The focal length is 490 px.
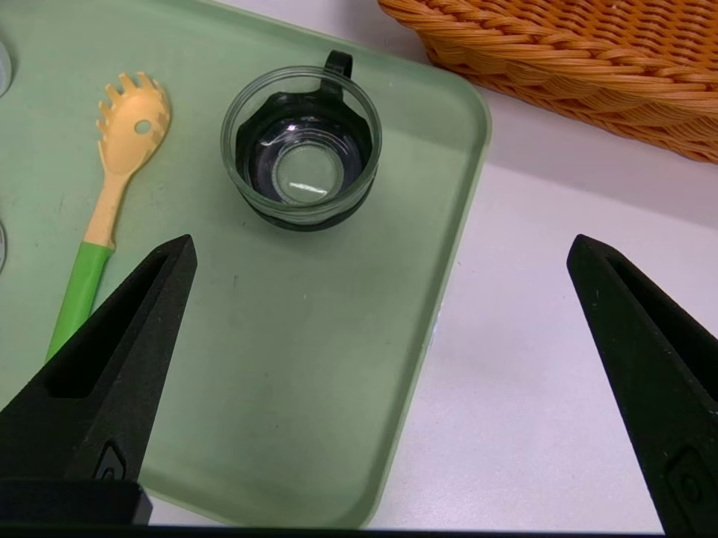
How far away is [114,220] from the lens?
258 millimetres

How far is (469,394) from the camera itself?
0.259m

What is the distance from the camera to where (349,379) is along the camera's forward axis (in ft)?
0.842

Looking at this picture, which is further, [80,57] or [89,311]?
[80,57]

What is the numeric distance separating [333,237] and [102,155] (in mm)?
136

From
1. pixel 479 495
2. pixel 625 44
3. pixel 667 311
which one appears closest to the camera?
pixel 667 311

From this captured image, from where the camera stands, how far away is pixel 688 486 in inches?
2.99

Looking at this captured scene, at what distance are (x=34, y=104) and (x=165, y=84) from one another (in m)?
0.080

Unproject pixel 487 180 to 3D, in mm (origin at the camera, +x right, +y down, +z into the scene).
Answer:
(74, -51, 285)

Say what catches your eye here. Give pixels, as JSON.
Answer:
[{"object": "dark glass dish", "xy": [303, 149]}]

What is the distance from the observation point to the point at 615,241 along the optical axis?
11.02 inches

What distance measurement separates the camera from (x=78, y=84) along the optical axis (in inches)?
11.18

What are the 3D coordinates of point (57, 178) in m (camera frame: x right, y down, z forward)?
(-0.174, -0.052, 0.272)

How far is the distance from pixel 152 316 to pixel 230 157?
15.4cm

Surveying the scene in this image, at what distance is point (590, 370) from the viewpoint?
26.5cm

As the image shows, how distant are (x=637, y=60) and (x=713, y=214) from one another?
0.442ft

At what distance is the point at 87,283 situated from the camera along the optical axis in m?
0.247

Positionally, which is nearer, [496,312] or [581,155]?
[496,312]
